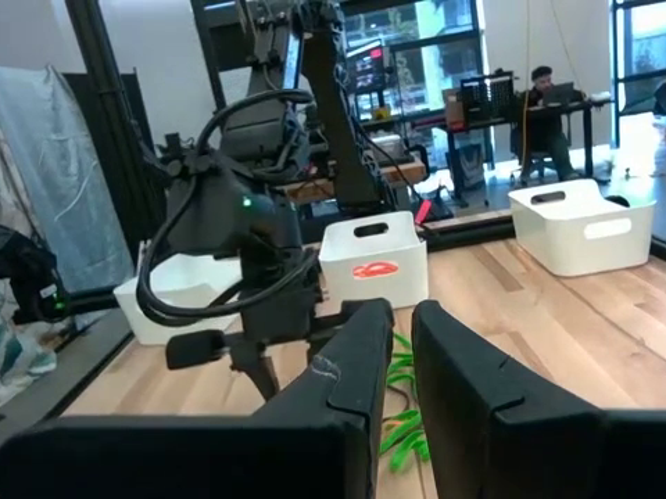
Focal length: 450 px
[request] Tell me how far into the scene the point at <229, 208> sits, measured from the camera. In cm, please.
[reply] Approx. 31.1 centimetres.
[request] Which one's further back, the point at <501, 149> or the point at <204, 27>?
[reply] The point at <501, 149>.
[request] Kindly provide the distance between the point at <204, 27> and the point at <583, 229>. In cm, please.
[reply] Approx. 259.6 centimetres.
[request] Camera-to-point at <326, 374> range? In cm, please.
[reply] Approx. 7.0 centimetres.
[request] closer to camera: the point at <583, 229> or the point at <433, 397>?
[reply] The point at <433, 397>.
[request] In this picture, how far from the camera is the point at <525, 94>? In cm, please.
[reply] Approx. 329.3 centimetres.
[request] Determine the distance from the point at <433, 397> to the point at <326, 374>. In cm, please.
[reply] Approx. 2.7 centimetres.
